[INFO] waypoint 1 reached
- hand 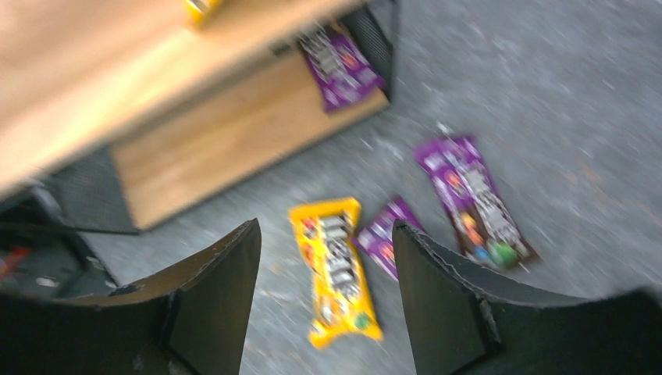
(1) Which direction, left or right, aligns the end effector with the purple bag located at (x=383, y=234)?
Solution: Right, as far as I can tell.
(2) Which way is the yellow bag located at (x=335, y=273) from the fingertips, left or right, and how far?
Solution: Maybe 0.3 in right.
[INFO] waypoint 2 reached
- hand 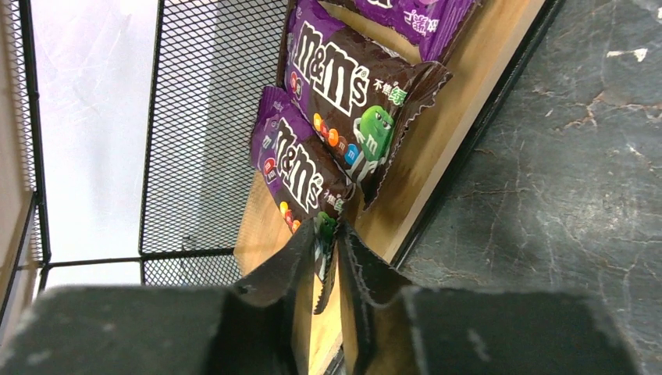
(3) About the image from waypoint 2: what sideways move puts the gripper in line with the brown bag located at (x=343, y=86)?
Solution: Just about 0.3 in right.
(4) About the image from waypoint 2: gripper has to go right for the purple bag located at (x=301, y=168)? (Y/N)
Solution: N
